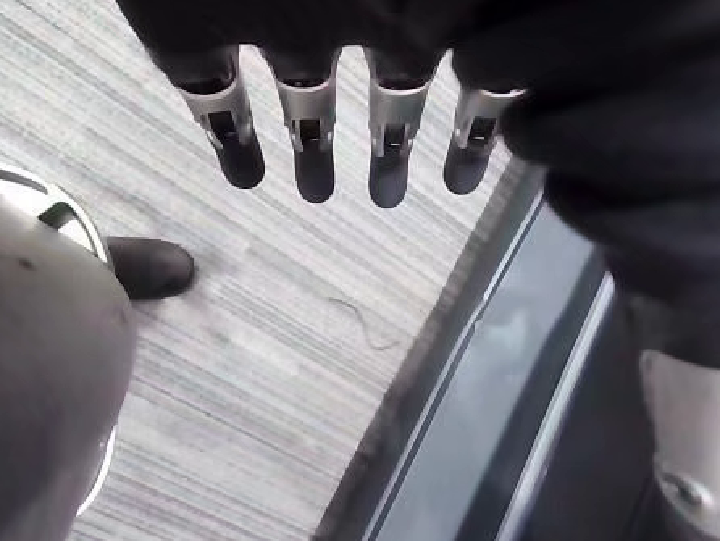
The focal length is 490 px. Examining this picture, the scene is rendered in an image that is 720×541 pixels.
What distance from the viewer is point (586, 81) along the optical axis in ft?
0.189

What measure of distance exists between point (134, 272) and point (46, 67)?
0.226 m

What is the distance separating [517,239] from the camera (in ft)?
1.809

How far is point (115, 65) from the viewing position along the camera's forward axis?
1.769ft

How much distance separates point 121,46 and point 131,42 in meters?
0.010

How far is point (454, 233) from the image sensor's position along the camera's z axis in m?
0.658

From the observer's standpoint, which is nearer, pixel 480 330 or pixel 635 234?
pixel 635 234

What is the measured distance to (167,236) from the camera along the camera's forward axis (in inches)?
21.66

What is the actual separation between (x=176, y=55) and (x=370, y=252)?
0.530m

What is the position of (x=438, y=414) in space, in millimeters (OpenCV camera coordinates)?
(84, 153, 512)

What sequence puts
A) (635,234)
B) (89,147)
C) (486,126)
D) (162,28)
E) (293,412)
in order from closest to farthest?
1. (635,234)
2. (162,28)
3. (486,126)
4. (89,147)
5. (293,412)

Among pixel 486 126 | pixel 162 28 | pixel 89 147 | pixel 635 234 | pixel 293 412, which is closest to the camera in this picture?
pixel 635 234

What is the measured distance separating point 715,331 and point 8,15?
2.122ft

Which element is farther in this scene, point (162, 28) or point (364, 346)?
point (364, 346)

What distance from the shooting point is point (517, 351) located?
0.541 meters

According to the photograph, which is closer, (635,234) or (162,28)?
(635,234)

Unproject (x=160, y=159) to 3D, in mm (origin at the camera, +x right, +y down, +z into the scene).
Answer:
(-215, -119, 550)

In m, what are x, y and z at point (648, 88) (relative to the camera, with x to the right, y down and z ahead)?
(0.031, -0.019, 0.053)

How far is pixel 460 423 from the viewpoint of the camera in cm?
51.9

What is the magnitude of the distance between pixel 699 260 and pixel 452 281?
1.971 ft

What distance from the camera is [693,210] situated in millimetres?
58

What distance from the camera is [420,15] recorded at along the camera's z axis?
0.065 metres

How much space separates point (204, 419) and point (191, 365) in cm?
6.4
